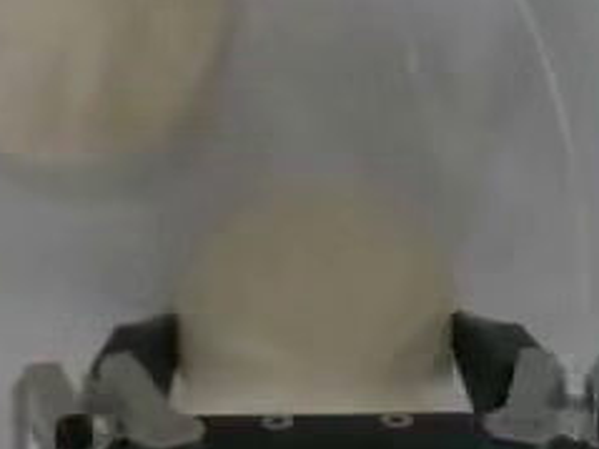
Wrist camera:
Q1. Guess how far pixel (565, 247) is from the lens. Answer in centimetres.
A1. 25.1

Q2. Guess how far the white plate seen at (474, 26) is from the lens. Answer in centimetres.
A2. 23.1

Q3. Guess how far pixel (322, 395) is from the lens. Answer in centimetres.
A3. 22.3

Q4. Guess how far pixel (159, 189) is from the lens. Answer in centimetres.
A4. 22.1

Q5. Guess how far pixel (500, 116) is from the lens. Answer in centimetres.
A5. 24.0

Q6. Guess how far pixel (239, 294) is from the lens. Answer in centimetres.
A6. 22.8

